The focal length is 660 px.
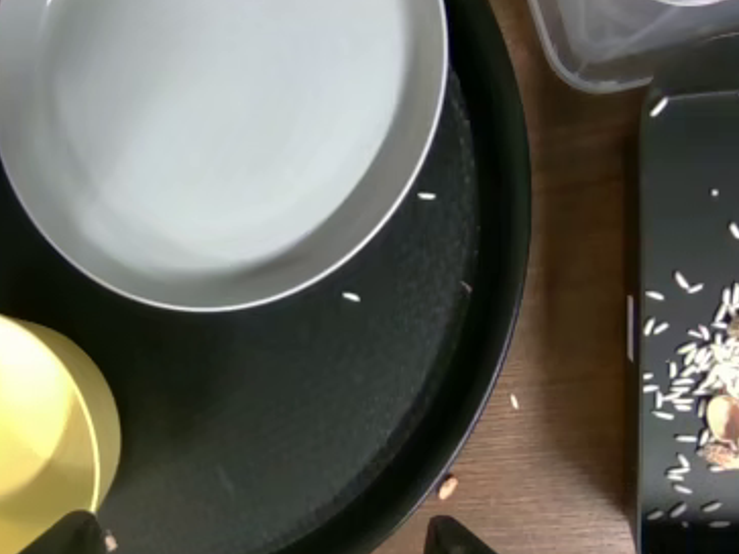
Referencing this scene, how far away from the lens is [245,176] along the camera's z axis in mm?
275

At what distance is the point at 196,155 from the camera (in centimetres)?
27.6

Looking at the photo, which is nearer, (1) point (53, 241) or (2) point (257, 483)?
(1) point (53, 241)

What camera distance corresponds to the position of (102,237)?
271mm

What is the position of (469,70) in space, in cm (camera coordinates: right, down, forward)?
(3.7, -7.9, 26.6)

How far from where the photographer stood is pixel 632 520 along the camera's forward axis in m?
0.264

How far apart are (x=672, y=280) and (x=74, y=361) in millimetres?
238

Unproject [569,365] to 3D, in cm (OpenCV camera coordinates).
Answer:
(7.7, 3.5, 27.5)

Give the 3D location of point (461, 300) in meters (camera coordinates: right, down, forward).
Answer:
(0.035, 0.010, 0.274)

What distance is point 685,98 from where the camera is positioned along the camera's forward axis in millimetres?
265

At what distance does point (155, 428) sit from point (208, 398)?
0.030 meters

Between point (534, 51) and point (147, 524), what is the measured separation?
25.8cm

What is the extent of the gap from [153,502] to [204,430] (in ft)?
0.141

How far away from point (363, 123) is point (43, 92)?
137 millimetres

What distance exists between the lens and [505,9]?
0.270 m

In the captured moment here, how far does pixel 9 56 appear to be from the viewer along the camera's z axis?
26.1cm

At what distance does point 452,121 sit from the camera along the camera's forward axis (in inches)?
10.66

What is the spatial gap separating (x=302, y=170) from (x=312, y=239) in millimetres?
29

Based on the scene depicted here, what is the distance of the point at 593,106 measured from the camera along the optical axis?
0.886ft
